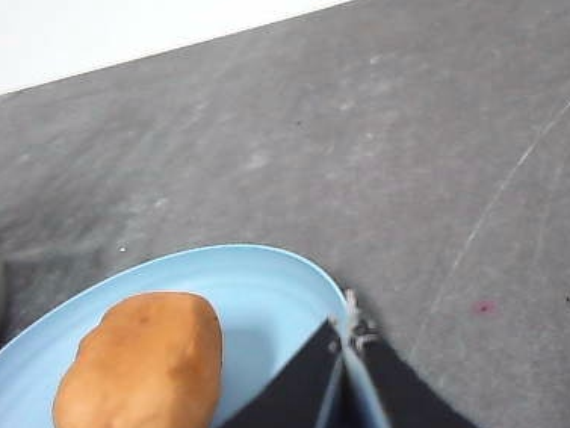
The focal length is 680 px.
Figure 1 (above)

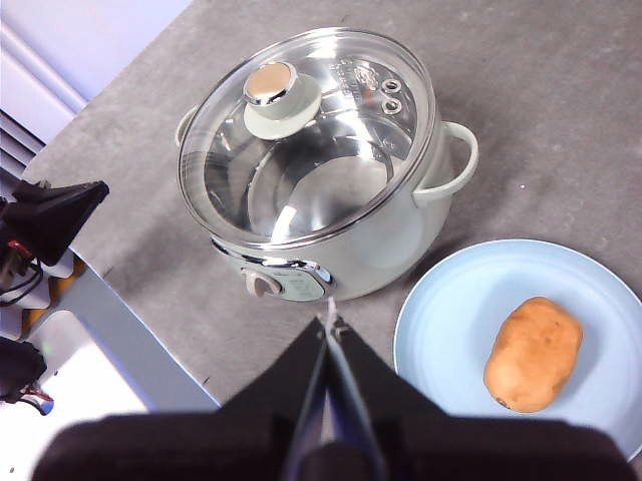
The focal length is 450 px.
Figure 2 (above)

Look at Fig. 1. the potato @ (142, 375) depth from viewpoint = 26.1 centimeters
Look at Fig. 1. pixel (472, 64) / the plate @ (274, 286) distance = 26.7 centimeters
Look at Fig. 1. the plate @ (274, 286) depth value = 35.3 centimeters
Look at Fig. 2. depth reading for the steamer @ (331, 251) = 35.9 centimeters
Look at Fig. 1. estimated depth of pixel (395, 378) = 10.1 centimeters
